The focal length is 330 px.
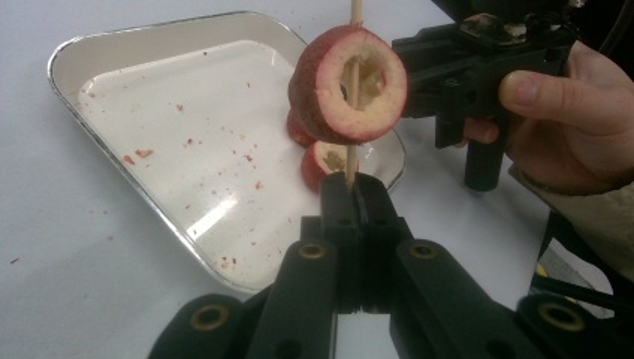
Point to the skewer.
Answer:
[350, 159]

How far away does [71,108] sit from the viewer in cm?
12.7

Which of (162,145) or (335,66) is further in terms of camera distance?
(162,145)

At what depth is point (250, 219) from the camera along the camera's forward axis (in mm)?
155

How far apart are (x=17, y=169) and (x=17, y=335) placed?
62 mm

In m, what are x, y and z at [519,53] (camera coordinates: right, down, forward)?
(0.101, -0.063, 0.161)

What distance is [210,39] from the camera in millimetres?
202

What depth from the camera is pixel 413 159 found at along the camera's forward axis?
0.795ft

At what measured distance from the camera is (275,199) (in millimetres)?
167

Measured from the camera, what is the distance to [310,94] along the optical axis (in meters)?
0.076

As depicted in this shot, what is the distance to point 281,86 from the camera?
21.6 cm

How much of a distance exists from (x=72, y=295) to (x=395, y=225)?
0.114m

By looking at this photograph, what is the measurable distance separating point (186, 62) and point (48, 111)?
0.243 ft

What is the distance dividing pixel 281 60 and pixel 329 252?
19.1cm

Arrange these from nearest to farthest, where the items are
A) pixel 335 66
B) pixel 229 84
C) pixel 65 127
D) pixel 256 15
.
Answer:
pixel 335 66, pixel 65 127, pixel 229 84, pixel 256 15

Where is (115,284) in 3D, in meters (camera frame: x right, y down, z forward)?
(-0.075, 0.039, 0.120)

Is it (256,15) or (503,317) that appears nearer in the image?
(503,317)

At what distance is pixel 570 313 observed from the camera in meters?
0.054
